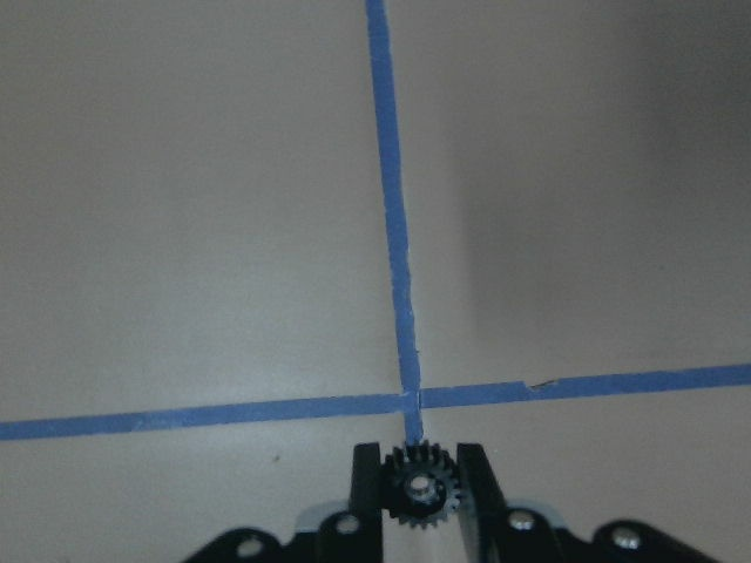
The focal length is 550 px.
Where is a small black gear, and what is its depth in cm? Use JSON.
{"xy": [420, 475], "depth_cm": 14.0}
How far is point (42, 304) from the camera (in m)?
0.278
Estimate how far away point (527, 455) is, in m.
0.267
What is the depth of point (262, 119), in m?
0.265
